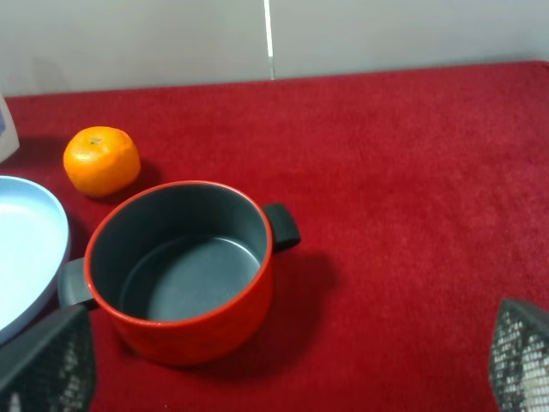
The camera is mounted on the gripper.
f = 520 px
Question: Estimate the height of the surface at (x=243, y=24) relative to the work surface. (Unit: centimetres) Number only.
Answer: 6.6

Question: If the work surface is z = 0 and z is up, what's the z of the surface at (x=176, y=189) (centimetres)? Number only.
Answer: 6.2

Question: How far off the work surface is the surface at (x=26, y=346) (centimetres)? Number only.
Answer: 30.1

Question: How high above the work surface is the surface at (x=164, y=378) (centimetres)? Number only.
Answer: 0.0

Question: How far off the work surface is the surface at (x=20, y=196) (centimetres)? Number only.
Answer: 1.6

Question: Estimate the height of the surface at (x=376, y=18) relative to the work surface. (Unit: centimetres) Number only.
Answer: 6.2

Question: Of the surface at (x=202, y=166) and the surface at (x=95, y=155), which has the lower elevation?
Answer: surface at (x=202, y=166)

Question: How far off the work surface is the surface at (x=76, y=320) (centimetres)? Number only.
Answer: 29.3

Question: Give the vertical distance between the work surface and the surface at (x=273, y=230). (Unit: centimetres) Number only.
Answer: 6.3

